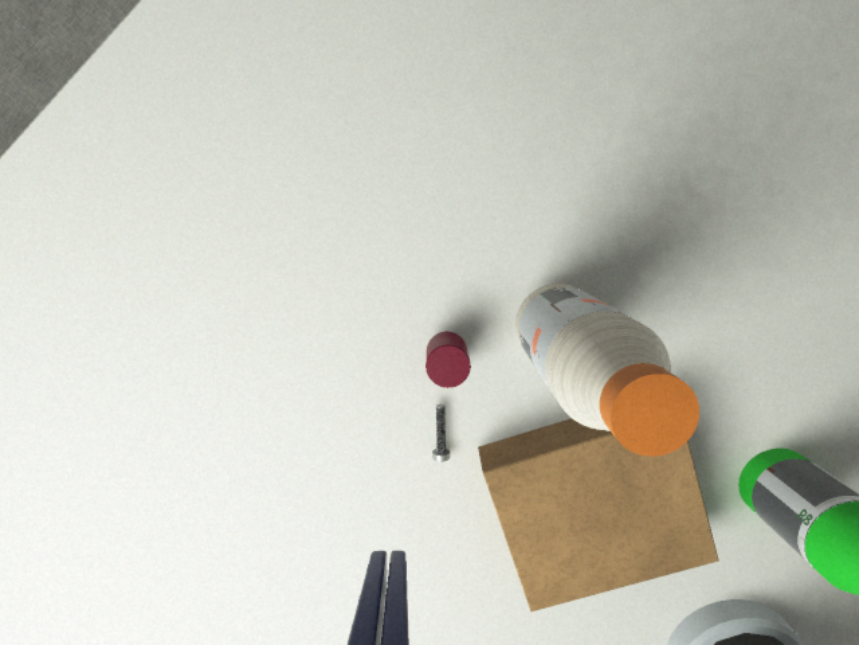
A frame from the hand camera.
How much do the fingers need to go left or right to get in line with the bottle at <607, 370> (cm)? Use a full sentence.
I need to move sideways to line up with the bottle at <607, 370>, and the move is 7.8cm to the right.
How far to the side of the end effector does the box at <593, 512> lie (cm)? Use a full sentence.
Lining my fingers up with the box at <593, 512> takes a sideways move of 11.0cm to the right.
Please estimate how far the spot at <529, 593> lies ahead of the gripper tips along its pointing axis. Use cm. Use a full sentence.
Measured along the approach axis, the fingertips are short of the spot at <529, 593> by 17.0cm.
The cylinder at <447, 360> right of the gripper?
Yes
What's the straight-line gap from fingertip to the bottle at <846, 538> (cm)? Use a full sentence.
From the fingertips, the distance to the bottle at <846, 538> comes to 26.3cm.
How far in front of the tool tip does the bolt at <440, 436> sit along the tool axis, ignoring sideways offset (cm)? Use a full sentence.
The gripper's remaining advance to be level with the bolt at <440, 436> is 19.9cm.
